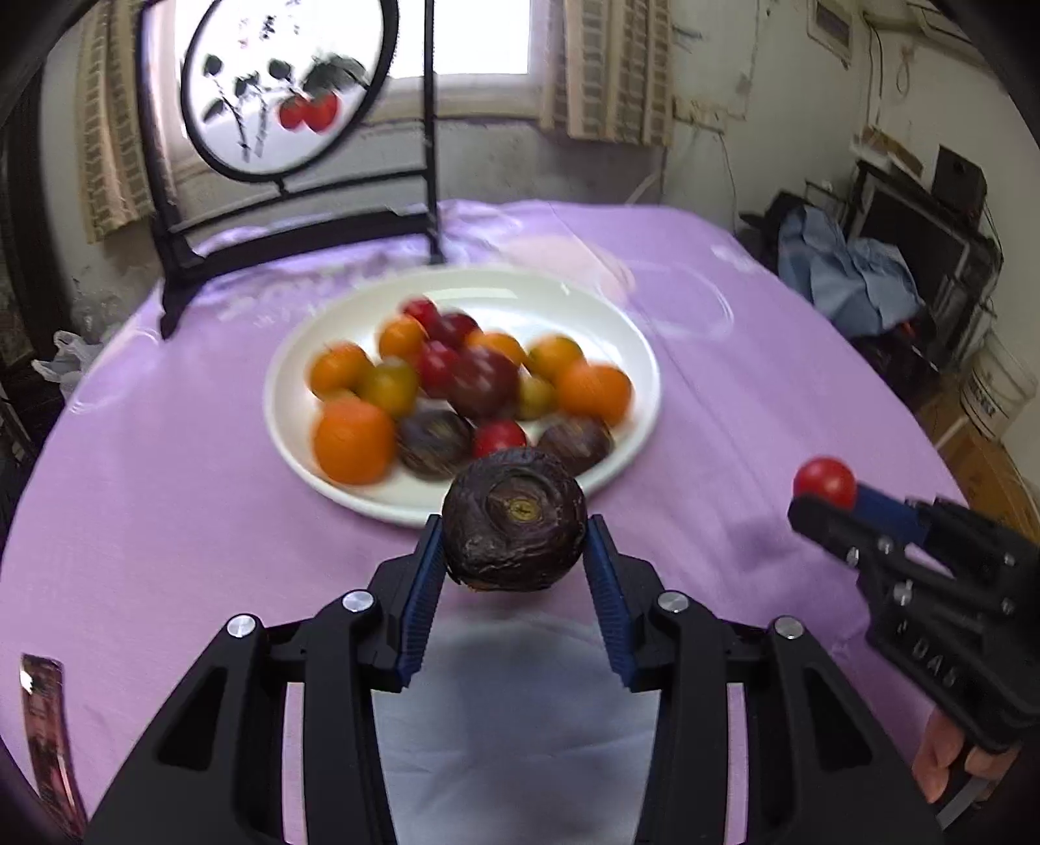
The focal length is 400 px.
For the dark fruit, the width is 4.2 cm.
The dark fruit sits 10.7 cm from the camera.
